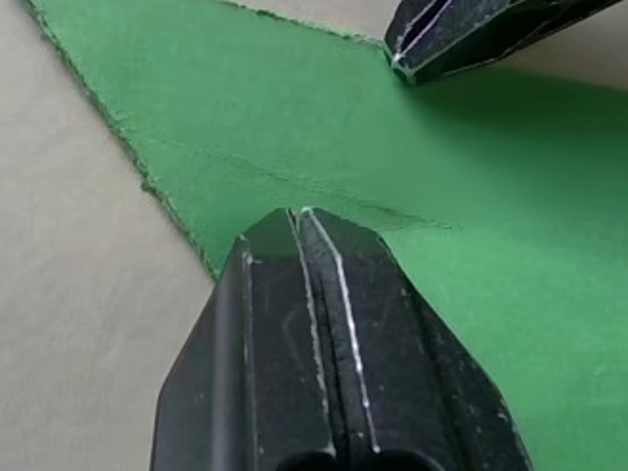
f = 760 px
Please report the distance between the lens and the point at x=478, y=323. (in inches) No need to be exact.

It's 4 in away.

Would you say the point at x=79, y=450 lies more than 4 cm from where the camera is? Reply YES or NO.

YES

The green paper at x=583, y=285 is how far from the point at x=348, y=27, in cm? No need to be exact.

Around 5 cm.

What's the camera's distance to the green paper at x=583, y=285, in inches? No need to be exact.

Looks like 4 in.

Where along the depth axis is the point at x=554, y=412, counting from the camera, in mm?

Somewhere near 102 mm.

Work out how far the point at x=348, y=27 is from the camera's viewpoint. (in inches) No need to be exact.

5 in, roughly.

